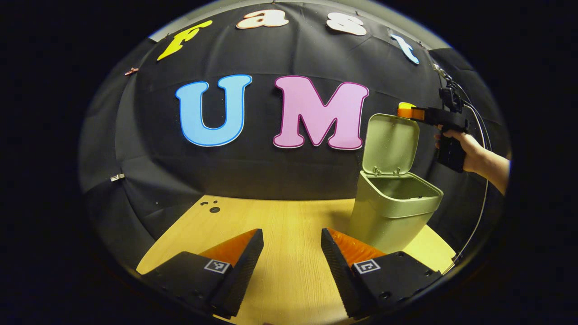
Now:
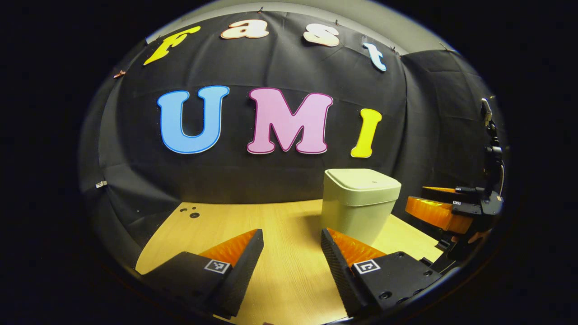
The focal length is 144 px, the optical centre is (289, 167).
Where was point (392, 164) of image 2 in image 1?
[428, 165]
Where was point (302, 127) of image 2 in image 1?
[335, 119]
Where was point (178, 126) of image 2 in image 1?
[198, 118]
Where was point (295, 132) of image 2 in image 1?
[328, 124]
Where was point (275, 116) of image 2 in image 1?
[304, 106]
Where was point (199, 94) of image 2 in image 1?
[219, 84]
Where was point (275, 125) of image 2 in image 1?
[304, 116]
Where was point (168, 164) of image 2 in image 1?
[189, 157]
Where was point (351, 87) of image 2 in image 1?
[386, 78]
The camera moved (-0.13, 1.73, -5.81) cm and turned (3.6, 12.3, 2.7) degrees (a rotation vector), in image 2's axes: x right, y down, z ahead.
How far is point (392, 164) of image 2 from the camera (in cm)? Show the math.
In image 1: (428, 165)
Lens distortion: too large to triangulate
Estimated depth ≈ 80.0 cm
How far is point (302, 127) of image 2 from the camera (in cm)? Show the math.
In image 1: (335, 119)
Lens distortion: too large to triangulate
Estimated depth ≈ 57.9 cm
